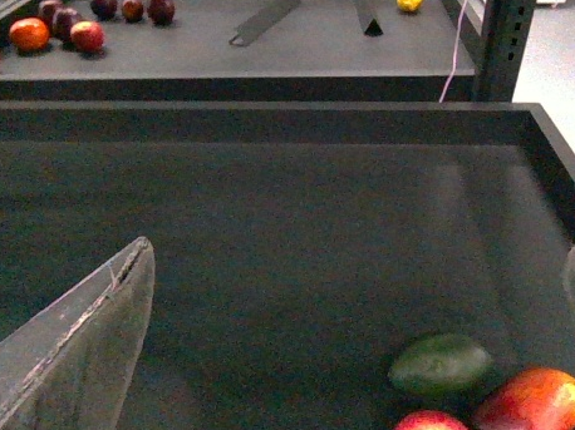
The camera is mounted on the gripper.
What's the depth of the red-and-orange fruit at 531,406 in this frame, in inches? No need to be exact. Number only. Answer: 16
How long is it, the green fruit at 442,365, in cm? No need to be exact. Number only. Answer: 9
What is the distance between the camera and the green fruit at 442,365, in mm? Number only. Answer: 462
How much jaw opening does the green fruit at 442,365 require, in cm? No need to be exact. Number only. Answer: 6
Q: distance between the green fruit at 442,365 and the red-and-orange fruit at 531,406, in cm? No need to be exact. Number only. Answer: 8
